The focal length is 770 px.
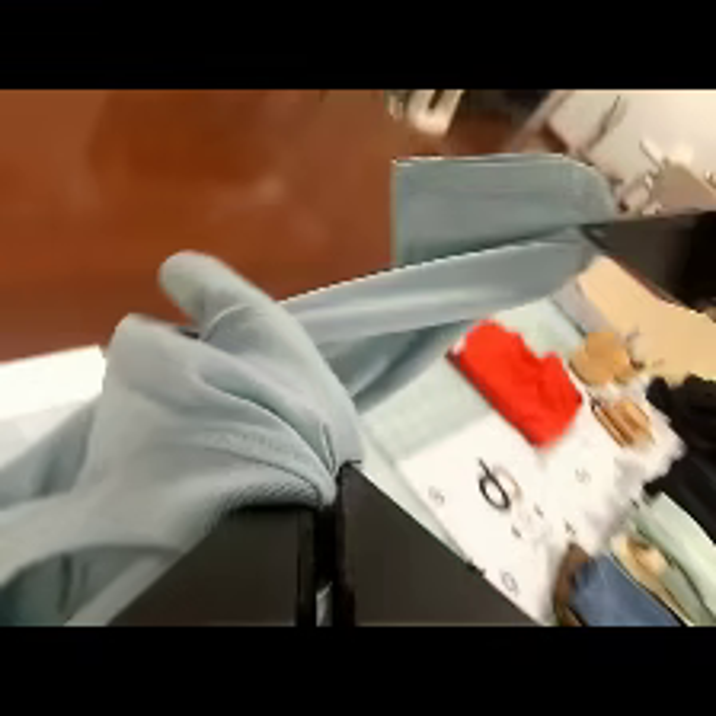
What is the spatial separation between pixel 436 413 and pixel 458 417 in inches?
1.98

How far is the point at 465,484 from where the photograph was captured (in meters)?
1.084

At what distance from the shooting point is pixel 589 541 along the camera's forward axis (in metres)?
1.165

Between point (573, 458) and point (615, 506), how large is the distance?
103 millimetres

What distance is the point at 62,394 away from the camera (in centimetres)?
77.6

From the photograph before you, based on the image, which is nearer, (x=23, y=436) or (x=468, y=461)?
(x=23, y=436)

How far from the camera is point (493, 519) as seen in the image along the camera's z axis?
41.86 inches

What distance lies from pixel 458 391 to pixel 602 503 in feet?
0.998

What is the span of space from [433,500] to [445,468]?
0.079 m

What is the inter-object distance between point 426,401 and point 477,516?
20.7 cm

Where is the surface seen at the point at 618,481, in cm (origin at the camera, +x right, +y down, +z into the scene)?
(50.5, 19.7, 136.1)

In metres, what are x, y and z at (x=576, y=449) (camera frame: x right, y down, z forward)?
(0.428, 0.139, 1.352)

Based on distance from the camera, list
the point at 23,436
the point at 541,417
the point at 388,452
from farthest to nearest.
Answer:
the point at 541,417 → the point at 388,452 → the point at 23,436

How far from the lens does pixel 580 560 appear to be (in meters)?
1.087

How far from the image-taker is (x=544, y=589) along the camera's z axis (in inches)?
40.08

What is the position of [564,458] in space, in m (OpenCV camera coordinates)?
(0.391, 0.150, 1.301)

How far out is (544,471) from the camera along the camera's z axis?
1236mm

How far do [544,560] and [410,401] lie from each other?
295 mm

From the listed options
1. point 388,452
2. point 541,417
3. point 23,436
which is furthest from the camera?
point 541,417

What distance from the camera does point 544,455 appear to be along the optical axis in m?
1.273

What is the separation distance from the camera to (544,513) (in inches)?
45.21

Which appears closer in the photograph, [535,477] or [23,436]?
[23,436]
